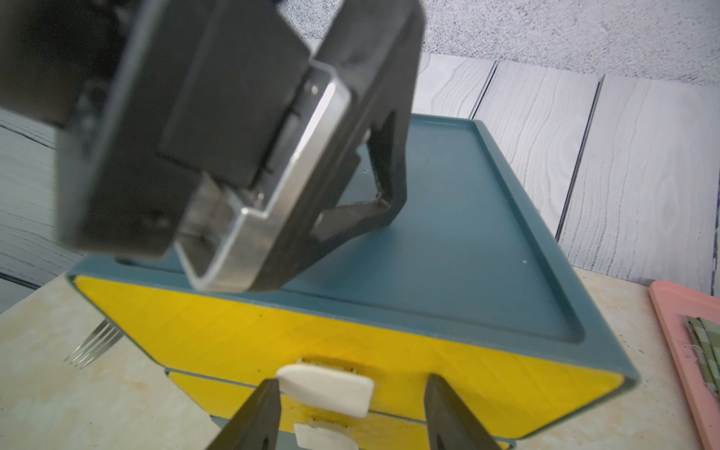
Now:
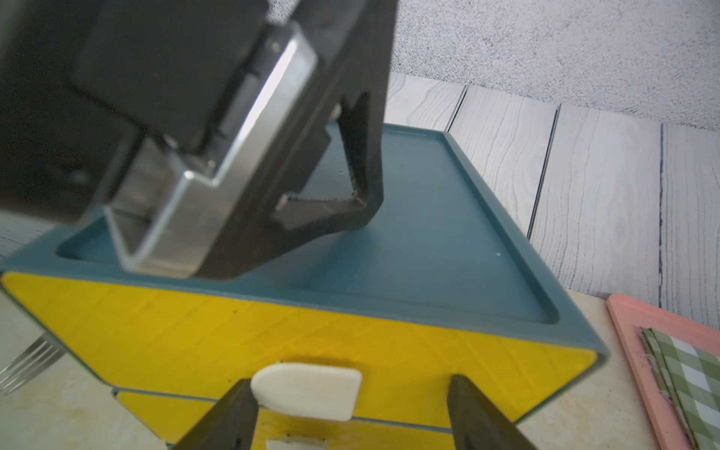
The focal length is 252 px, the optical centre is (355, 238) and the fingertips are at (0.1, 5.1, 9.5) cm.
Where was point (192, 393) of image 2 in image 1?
[228, 377]
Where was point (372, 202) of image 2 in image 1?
[396, 203]
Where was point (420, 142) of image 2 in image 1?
[449, 132]
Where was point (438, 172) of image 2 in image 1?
[467, 163]
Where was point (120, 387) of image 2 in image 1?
[170, 368]
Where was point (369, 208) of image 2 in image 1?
[393, 209]
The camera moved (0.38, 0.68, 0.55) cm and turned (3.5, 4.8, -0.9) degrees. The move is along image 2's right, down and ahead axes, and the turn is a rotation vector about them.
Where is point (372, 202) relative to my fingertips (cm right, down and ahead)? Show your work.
Match in image 1: (396, 203)
Lens distortion: small
With the camera's turn undone = (396, 203) rotated by (-3.5, -4.8, 0.9) degrees = (375, 219)
Shift in y = 219 - 202 = 17 px
Pixels from centre = 219 - 238 = -19 px
Depth = (focal length * move down - pixels from centre * move ahead) / shift = (252 * 0.68 - (-19) * 0.55) / 17 = (171.36 - (-10.45)) / 17 = 181.81 / 17 = 10.7 cm
Right of the camera ~ 0.8 cm
Down from the camera ~ -1.4 cm
Offset = (right, down, depth) - fingertips = (0.8, -1.4, 10.7) - (0.1, 5.1, 9.5) = (0.7, -6.5, 1.2) cm
Is that point where the fingertips would close? no
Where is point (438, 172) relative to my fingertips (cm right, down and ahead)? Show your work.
Match in image 1: (467, 163)
Lens distortion: small
With the camera's turn undone = (467, 163) rotated by (-3.5, -4.8, 0.9) degrees = (442, 183)
Shift in y = 183 - 172 = 11 px
Pixels from centre = 183 - 238 = -55 px
Depth = (focal length * move down - pixels from centre * move ahead) / shift = (252 * 0.68 - (-55) * 0.55) / 11 = (171.36 - (-30.25)) / 11 = 201.61 / 11 = 18.3 cm
Right of the camera ~ 6.1 cm
Down from the camera ~ -4.5 cm
Offset = (right, down, depth) - fingertips = (6.1, -4.5, 18.3) - (0.1, 5.1, 9.5) = (6.0, -9.6, 8.8) cm
Is that point where the fingertips would close? no
